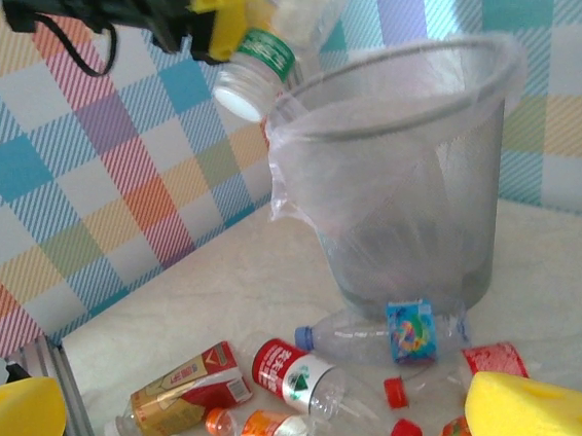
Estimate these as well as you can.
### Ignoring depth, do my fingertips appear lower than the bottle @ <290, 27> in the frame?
Yes.

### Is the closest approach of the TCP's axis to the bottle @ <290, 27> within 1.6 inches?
no

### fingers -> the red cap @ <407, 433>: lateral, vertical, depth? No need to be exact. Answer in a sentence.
The arm brings its fingertips to the red cap @ <407, 433> by translating the gripper 5 inches right, 10 inches down and 7 inches forward.

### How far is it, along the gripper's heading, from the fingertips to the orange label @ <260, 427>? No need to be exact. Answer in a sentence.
Moving straight along its axis, the tool tip reaches the level of the orange label @ <260, 427> after 8 inches.

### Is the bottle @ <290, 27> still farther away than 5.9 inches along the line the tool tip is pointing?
yes

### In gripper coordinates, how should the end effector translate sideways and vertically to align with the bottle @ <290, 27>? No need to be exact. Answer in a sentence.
To center the bottle @ <290, 27> on the tool axis, the gripper moves 1 inch right and 3 inches up.

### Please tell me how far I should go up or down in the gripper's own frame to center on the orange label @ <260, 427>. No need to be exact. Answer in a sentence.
The TCP, moving up or down in the tool frame to center on the orange label @ <260, 427>, needs to go 11 inches down.

